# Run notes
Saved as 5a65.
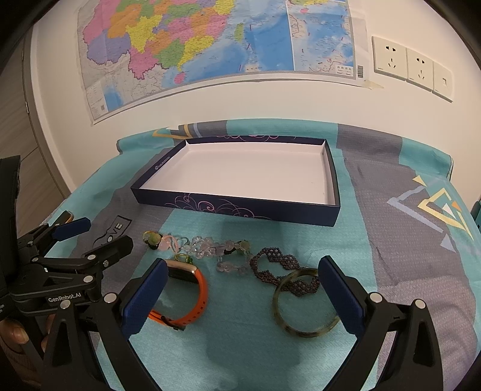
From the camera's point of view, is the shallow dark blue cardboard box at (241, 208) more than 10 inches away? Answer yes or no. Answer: no
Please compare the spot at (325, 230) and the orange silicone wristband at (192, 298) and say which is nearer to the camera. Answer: The orange silicone wristband at (192, 298) sits closer.
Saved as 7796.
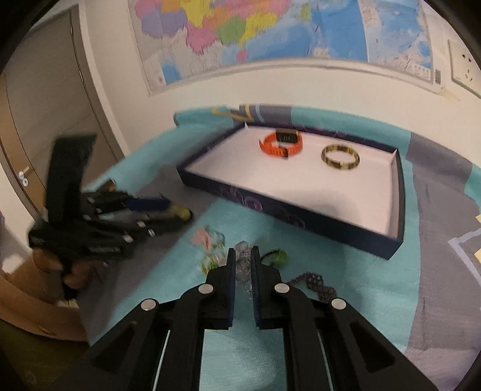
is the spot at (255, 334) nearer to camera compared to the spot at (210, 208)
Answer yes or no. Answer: yes
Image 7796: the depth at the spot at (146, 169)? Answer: 14.2 inches.
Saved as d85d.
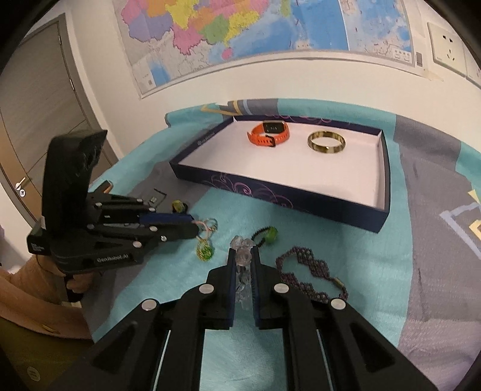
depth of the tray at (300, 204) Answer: Its depth is about 7.0 inches.
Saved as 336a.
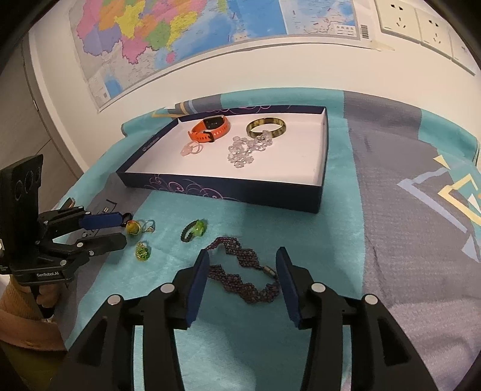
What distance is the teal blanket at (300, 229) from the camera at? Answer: Maybe 5.7 inches.
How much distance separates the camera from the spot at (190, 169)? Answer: Around 9.5 inches.
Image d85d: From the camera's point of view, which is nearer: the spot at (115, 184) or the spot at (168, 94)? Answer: The spot at (115, 184) is nearer.
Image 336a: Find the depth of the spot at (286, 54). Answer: Estimated at 9.8 inches.
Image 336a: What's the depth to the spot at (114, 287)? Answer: It's roughly 5.7 inches from the lens.
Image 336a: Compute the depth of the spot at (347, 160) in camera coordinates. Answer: 7.3 inches or so.
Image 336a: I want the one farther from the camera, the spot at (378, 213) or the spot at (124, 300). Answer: I'd go with the spot at (378, 213).
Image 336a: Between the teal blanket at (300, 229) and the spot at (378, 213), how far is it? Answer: Roughly 3.0 inches in a straight line.
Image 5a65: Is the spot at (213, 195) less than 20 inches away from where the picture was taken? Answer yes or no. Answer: yes
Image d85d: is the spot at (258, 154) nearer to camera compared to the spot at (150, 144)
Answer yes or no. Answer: yes
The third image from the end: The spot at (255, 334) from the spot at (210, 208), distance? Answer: I get 6.2 inches.
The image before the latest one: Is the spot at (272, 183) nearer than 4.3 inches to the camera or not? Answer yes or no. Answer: no
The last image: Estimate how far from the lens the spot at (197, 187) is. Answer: Depth: 7.5 inches.
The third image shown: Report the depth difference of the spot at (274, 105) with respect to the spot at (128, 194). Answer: Roughly 2.2 inches farther from the camera.
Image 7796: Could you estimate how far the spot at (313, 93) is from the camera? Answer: It's about 11.9 inches away.
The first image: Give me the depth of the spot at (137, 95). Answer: The depth is 16.5 inches.
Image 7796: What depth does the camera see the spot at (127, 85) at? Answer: 26.2 inches from the camera.
